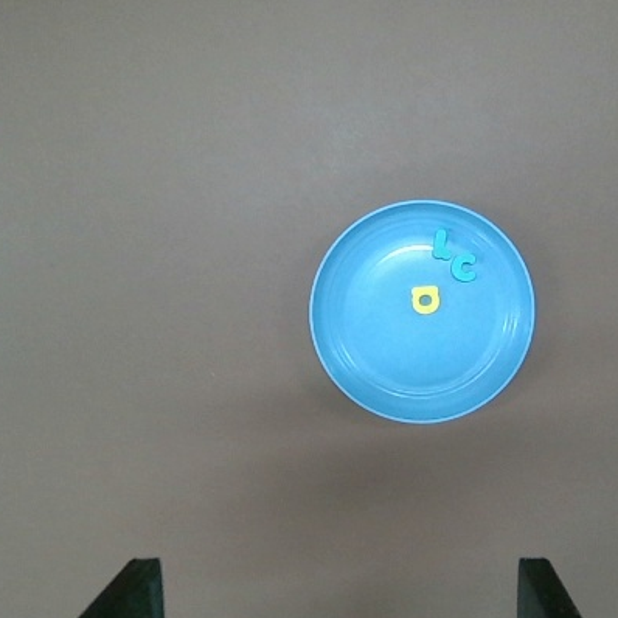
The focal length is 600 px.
To line up on the blue plate at 376,356, the camera view shows the gripper should go up.
Along the gripper's pointing direction, the blue plate at 376,356 lies ahead of the fingertips by 39 cm.
